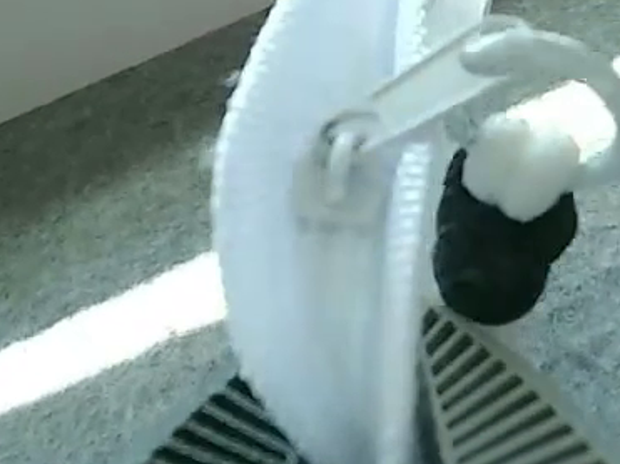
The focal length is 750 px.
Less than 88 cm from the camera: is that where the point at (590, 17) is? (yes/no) yes
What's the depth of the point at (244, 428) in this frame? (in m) Around 0.096 m.
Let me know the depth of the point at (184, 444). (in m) Somewhere near 0.094 m.
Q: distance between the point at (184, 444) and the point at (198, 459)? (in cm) ~0.3 cm
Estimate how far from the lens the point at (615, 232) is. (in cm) Depth: 29.5 cm.
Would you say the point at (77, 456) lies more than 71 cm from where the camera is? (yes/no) no
